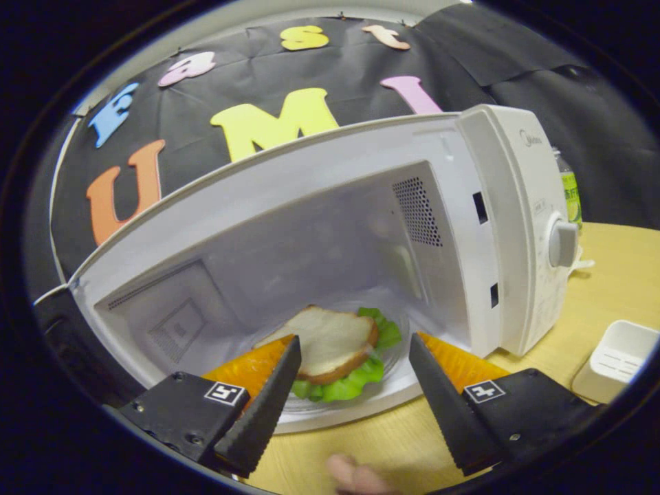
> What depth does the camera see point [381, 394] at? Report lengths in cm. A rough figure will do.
Measured from the camera, point [381, 394] is 15 centimetres away.
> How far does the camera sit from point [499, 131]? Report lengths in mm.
From the lens, point [499, 131] is about 89 millimetres away.
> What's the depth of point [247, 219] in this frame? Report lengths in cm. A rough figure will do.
Along the camera's viewing axis, point [247, 219] is 11 centimetres out.
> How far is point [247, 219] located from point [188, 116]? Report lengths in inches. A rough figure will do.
The direct distance between point [247, 219] and point [188, 116] works out to 27 inches.
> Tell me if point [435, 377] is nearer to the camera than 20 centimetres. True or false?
true
